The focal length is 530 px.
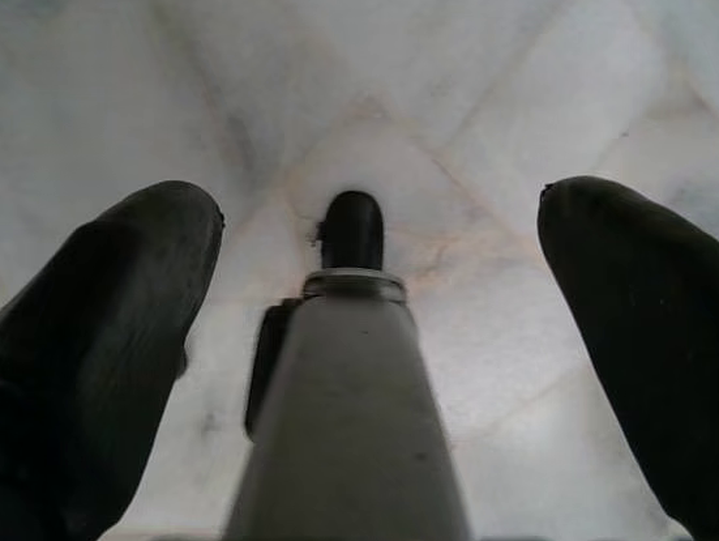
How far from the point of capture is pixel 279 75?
22.89 inches

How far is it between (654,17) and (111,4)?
1.943 feet

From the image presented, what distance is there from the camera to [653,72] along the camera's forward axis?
1.871 ft

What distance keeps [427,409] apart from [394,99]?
46.3 cm

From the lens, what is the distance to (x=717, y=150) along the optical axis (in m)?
0.582

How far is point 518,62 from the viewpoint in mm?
573

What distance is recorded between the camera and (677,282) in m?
0.069

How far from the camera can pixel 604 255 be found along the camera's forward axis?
8.3cm

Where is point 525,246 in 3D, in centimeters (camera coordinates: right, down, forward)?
(19.1, -2.8, 60.6)

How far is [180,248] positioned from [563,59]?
0.594 meters

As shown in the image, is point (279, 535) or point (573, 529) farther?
point (573, 529)

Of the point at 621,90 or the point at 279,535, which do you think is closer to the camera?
the point at 279,535

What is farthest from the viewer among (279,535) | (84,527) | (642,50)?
(642,50)

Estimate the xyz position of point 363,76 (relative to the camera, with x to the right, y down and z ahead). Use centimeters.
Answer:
(0.4, -21.4, 57.9)

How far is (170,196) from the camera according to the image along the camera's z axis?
0.289 feet

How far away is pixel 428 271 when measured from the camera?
2.011 feet

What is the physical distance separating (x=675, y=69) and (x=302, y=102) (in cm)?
41.3

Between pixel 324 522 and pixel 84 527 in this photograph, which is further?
pixel 324 522

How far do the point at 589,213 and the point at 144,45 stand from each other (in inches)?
24.18

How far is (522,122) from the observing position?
583mm

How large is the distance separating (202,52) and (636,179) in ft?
1.657

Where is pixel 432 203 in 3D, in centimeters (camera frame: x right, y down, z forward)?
(8.3, -7.7, 60.0)

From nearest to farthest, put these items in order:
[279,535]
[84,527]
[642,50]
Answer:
[84,527] < [279,535] < [642,50]
